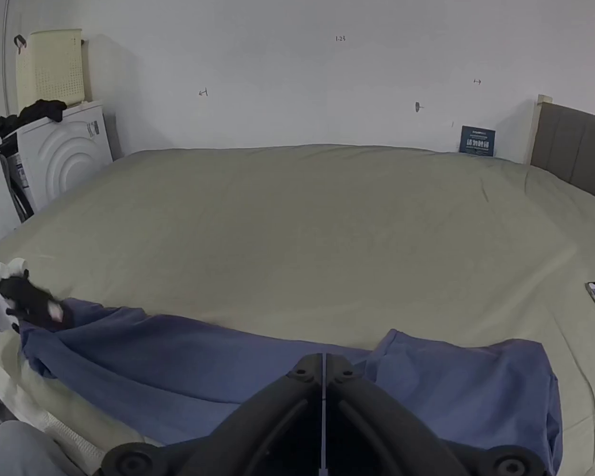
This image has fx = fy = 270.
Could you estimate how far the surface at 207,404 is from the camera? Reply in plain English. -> Maybe 8.1 inches.
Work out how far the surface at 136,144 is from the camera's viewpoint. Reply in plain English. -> It's roughly 51.9 inches from the lens.
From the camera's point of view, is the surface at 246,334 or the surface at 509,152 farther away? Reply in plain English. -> That would be the surface at 509,152.
